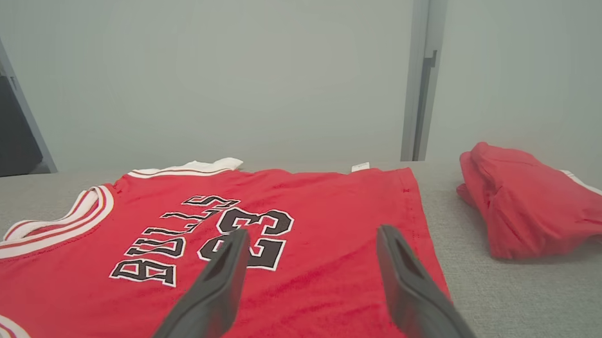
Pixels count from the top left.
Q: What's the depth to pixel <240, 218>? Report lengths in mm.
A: 340 millimetres
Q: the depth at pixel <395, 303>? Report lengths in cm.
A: 8.1 centimetres
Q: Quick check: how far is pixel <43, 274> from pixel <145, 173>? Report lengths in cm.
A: 22.2 centimetres
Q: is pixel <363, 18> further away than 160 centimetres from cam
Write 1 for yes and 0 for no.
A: 0
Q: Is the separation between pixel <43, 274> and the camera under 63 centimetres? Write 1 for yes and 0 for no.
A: 1
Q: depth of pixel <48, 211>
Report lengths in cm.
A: 39.2 centimetres
